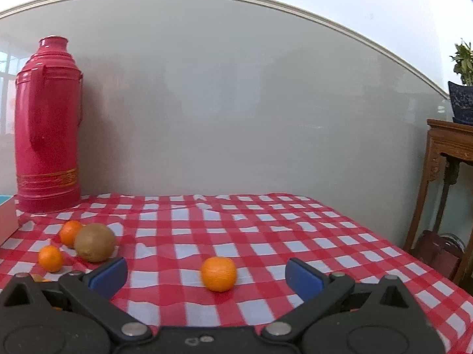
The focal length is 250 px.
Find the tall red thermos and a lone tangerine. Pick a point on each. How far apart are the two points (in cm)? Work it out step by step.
Tall red thermos: pixel (48, 127), depth ≈ 35.6 cm
Lone tangerine: pixel (218, 273), depth ≈ 23.1 cm
Offset in the image plane ≈ 36.0 cm
Depth offset = 35.6 − 23.1 = 12.5 cm
Straight-line distance = √(offset in the image plane² + depth offset²) = √(36.0² + 12.5²) = 38.1 cm
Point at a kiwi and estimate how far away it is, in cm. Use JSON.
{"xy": [94, 242], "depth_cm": 25.9}
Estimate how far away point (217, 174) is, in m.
0.589
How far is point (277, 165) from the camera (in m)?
0.610
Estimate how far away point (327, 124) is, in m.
0.602
